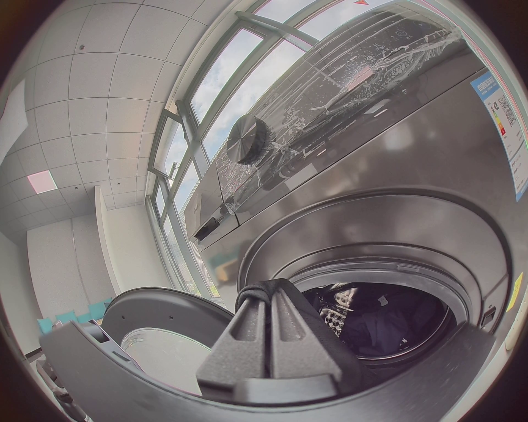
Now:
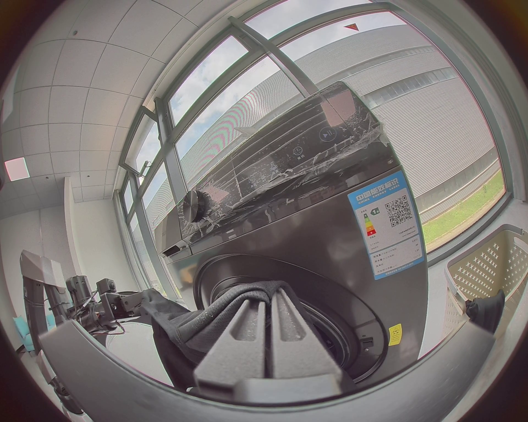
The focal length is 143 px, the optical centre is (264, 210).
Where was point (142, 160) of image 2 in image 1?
[170, 162]
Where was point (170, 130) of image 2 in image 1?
[196, 128]
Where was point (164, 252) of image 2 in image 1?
[197, 235]
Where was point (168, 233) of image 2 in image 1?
[203, 205]
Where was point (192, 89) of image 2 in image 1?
[212, 86]
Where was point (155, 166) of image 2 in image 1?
[184, 166]
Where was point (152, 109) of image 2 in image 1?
[174, 111]
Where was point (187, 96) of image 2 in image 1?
[208, 93]
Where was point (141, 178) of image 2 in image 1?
[171, 180]
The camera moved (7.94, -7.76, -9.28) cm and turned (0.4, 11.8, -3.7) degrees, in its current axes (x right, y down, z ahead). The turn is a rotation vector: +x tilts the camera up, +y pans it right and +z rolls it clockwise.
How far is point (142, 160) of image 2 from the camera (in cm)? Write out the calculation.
In image 1: (170, 162)
Lens distortion: too large to triangulate
Estimated depth ~ 196.8 cm
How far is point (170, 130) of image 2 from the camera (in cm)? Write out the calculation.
In image 1: (196, 128)
Lens distortion: too large to triangulate
Estimated depth ~ 145.9 cm
